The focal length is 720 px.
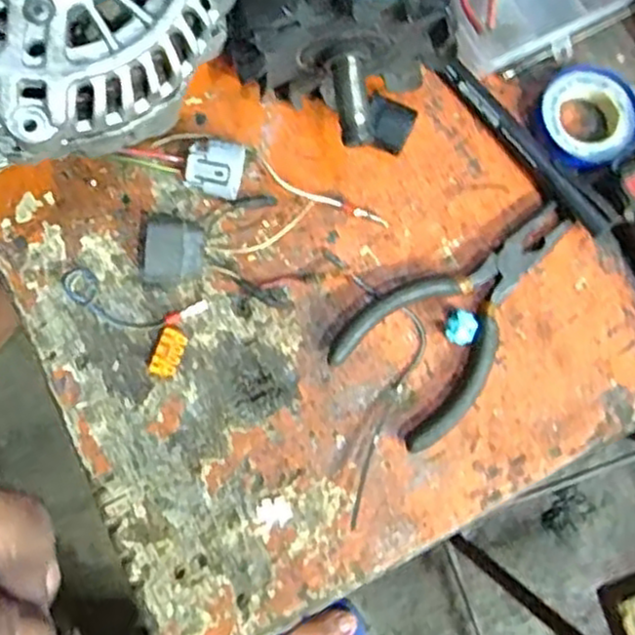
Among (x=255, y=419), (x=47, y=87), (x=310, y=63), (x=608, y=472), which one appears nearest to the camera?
(x=47, y=87)

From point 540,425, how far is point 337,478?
100 millimetres

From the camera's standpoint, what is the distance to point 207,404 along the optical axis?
0.36 m

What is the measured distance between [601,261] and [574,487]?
53.8 cm

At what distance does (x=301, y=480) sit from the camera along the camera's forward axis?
0.36 meters

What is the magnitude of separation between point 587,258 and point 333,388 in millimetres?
144

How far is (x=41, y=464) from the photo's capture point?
83.8cm

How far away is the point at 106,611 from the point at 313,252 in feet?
1.93

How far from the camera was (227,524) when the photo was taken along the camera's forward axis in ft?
1.17

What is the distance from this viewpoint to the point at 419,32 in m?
0.30

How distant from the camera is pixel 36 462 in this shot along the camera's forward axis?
0.83 metres

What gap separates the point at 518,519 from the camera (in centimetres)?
86.6

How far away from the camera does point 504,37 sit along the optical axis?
34.7cm

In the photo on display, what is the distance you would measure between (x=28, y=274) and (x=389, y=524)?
8.34 inches

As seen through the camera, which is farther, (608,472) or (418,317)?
(608,472)

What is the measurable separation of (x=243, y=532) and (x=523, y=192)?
0.22 metres

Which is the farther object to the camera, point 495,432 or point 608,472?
point 608,472

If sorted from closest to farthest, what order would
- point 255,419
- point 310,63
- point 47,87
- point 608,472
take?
point 47,87 < point 310,63 < point 255,419 < point 608,472

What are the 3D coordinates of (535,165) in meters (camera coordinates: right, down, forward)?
(0.108, -0.077, 0.357)

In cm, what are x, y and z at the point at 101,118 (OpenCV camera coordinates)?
(-8.5, -7.8, 27.0)

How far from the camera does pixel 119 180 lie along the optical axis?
1.188 ft

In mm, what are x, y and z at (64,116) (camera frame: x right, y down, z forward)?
(-92, -73, 249)

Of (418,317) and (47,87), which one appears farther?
(418,317)
